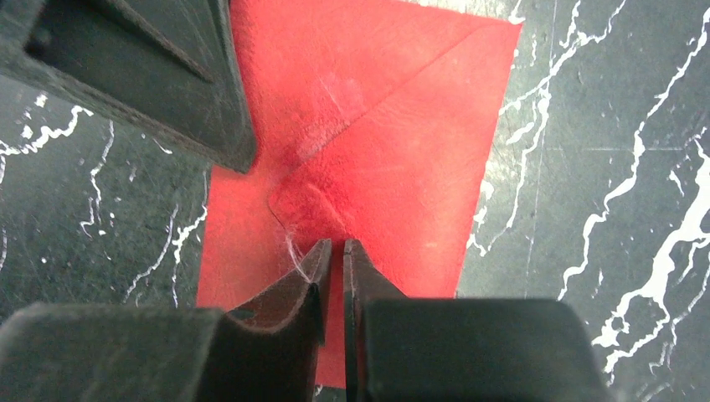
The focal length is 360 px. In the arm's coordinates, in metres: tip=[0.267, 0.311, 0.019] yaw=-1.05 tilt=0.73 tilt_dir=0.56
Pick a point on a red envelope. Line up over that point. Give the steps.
Red envelope: pixel (376, 74)
Going straight down, the gripper lands at: (336, 246)
Offset right in the image ≈ 0.016 m
Offset up in the image ≈ 0.068 m
Image right, in the arm's axes = (cos(yaw), sin(yaw)) = (cos(-1.05), sin(-1.05)) = (0.498, -0.867)
Image up, in the arm's axes = (-sin(yaw), cos(yaw)) = (0.867, 0.498)
Move = offset right × image right + offset up × image up = 0.016 × (0.498, -0.867) + 0.068 × (0.867, 0.498) = (0.067, 0.020) m
New position = tip + move = (0.267, 0.311) + (0.067, 0.020) = (0.334, 0.331) m
Distance to move = √(0.067² + 0.020²) = 0.070 m
Lined up to begin with (within 0.02 m)? 0.070 ≥ 0.02, so no
